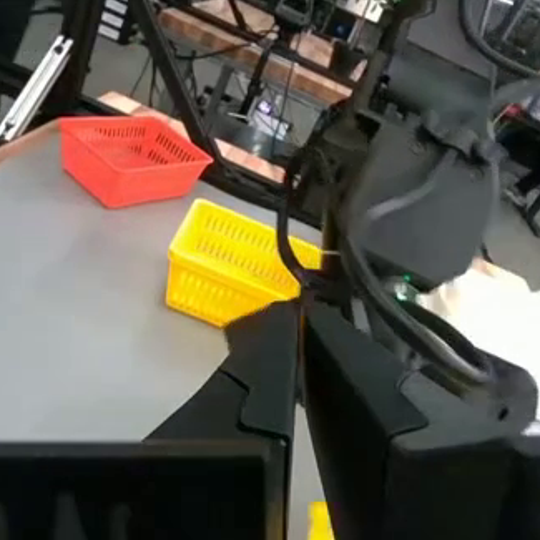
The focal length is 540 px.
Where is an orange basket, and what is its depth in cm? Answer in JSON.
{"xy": [130, 175], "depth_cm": 56.1}
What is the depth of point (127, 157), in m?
0.675
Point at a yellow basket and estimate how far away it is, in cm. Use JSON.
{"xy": [230, 276], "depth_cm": 46.2}
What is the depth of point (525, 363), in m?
0.521
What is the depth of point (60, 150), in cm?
65.0
